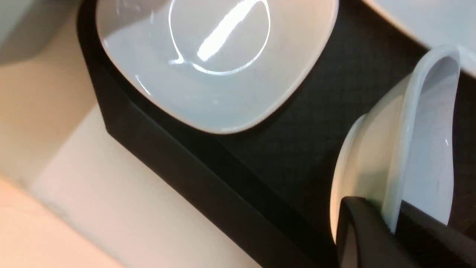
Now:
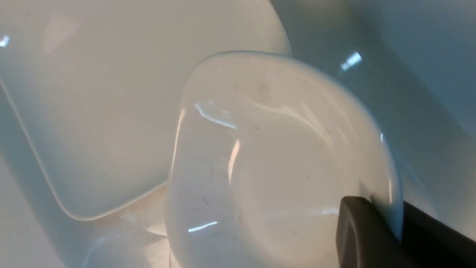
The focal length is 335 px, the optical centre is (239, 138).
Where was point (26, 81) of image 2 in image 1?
out of view
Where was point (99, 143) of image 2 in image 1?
out of view
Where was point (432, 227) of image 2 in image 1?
on the gripper
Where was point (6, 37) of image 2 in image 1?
out of view
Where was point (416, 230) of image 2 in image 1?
on the gripper
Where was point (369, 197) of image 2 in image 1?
on the gripper
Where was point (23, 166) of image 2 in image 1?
out of view
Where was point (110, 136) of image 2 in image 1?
out of view
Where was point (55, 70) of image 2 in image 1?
out of view
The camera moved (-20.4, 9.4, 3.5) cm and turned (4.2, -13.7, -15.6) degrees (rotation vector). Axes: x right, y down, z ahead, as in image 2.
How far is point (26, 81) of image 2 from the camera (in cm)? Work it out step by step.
Same point in image 1: out of view, so can't triangulate
Depth by eye ~ 32.3 cm
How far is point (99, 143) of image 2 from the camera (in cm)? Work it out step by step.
Same point in image 1: out of view, so can't triangulate
Depth by eye ~ 29.2 cm
